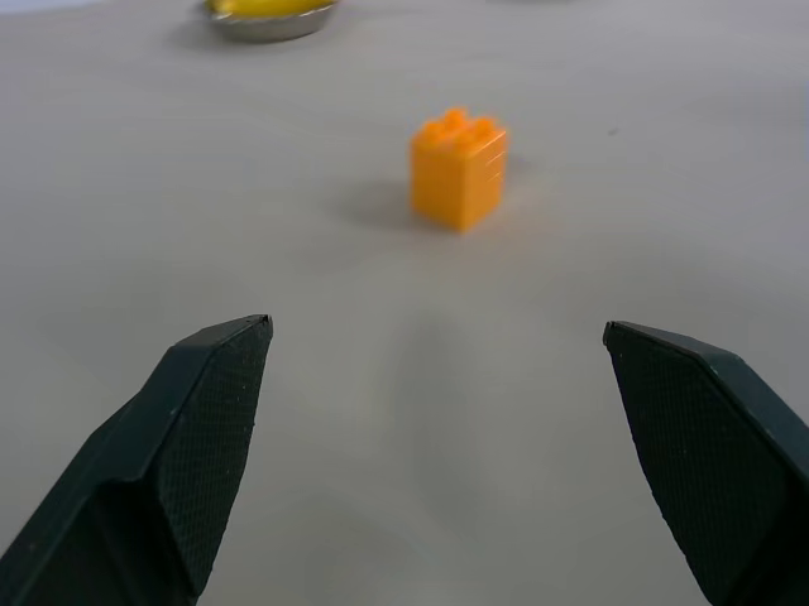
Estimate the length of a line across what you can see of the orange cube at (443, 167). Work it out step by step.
True span ≈ 4.2 cm
Opposite edges: (410, 162), (503, 177)
Span in pixels = sqrt((503 - 410)^2 + (177 - 162)^2) = 94 px
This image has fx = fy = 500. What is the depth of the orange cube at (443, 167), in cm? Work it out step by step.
Distance from the camera = focal length * true span / span in pixels = 500 * 4.2 / 94 = 22.3 cm
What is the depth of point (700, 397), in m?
0.07
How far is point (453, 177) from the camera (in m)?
0.21
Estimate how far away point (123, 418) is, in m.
0.06
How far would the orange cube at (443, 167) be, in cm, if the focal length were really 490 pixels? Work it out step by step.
Distance from the camera = focal length * true span / span in pixels = 490 * 4.2 / 94 = 21.9 cm
